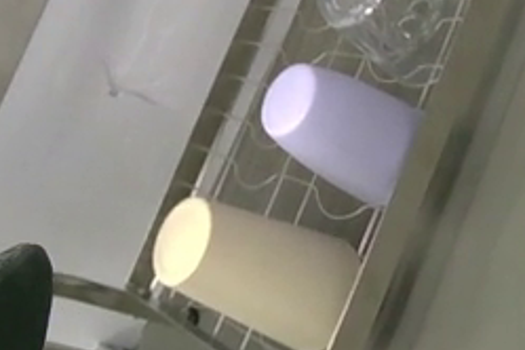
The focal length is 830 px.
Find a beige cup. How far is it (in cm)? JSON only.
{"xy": [281, 277], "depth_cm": 53.6}
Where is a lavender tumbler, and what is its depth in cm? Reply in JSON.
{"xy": [346, 129], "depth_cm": 54.1}
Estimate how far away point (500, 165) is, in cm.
60.0
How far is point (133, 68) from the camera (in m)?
0.865
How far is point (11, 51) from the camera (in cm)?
39.6
